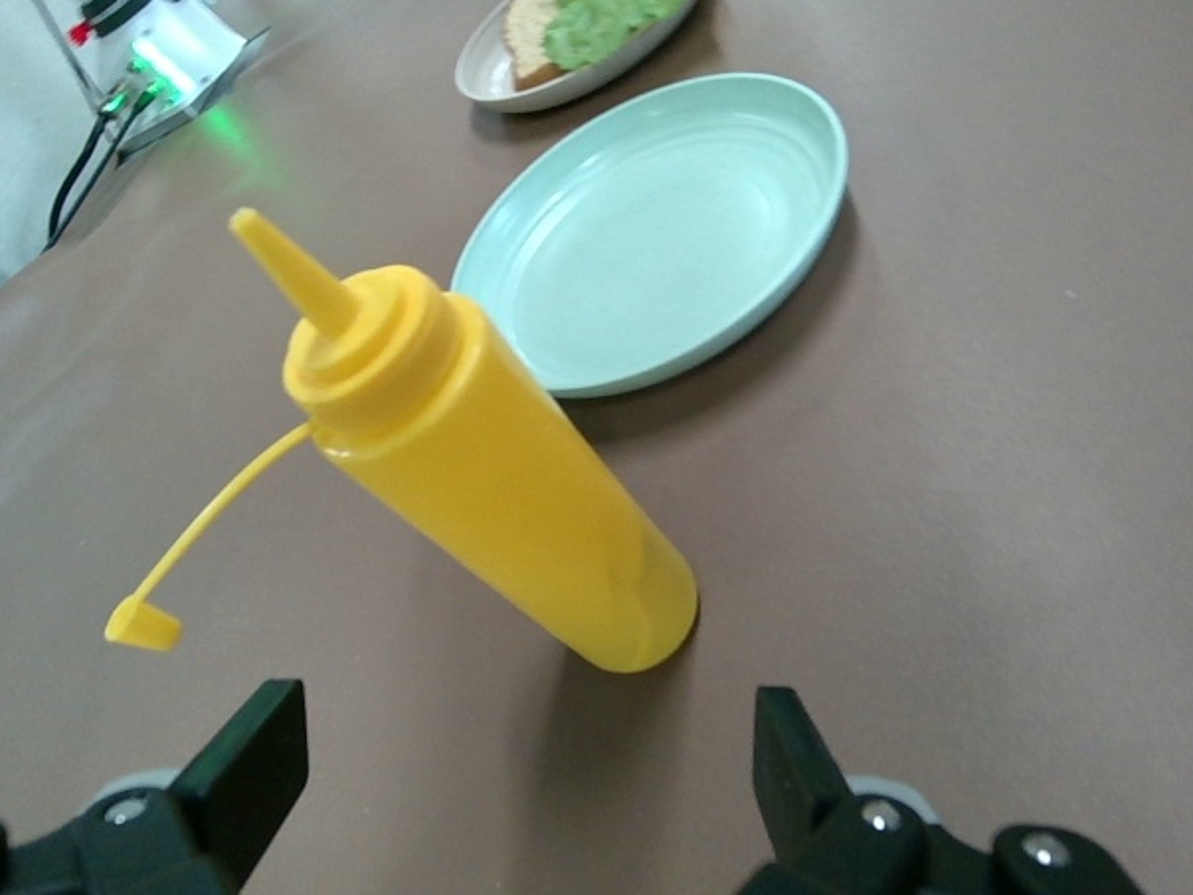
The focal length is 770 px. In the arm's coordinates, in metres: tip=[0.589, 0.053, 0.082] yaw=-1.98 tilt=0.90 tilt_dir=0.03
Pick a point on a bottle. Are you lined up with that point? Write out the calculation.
Bottle: at (487, 470)
Where the gripper would land if lowered vertically: (683, 783)
Error right in the picture ≈ 0.005 m (as if seen from straight overhead; perspective puts the point's pixel left of the landing spot)
Error up in the picture ≈ 0.039 m
Picture right, in the arm's axes = (cos(yaw), sin(yaw)) = (cos(-1.98), sin(-1.98)) = (-0.398, -0.917)
Picture up, in the arm's axes = (-sin(yaw), cos(yaw)) = (0.917, -0.398)
Move = error right * picture right + error up * picture up = 0.005 * (-0.398, -0.917) + 0.039 * (0.917, -0.398) = (0.034, -0.020) m
Goal = tip + move = (0.589, 0.053) + (0.034, -0.020) = (0.623, 0.033) m
Distance to move = sqrt(0.034^2 + (-0.020)^2) = 0.039 m
Lined up (within 0.02 m)? 0.039 >= 0.02, so no
